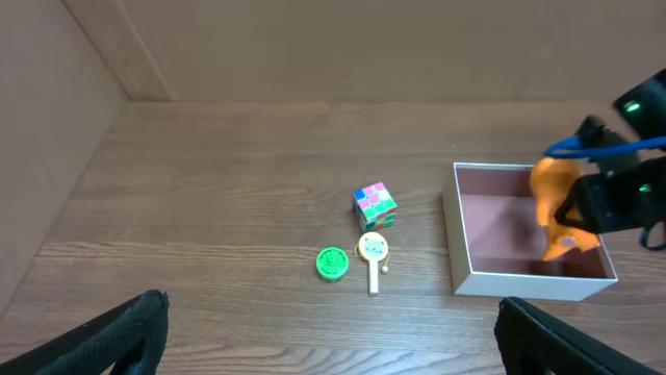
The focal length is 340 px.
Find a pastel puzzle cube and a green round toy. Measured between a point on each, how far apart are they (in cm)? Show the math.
Pastel puzzle cube: pixel (376, 206), depth ≈ 55.8 cm
Green round toy: pixel (331, 258), depth ≈ 54.7 cm
Offset in the image plane ≈ 11.1 cm
Depth offset = 55.8 − 54.7 = 1.1 cm
Straight-line distance = √(offset in the image plane² + depth offset²) = √(11.1² + 1.1²) = 11.2 cm
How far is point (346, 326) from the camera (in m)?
0.51
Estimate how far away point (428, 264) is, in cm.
55.7
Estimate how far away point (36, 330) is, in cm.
51.8
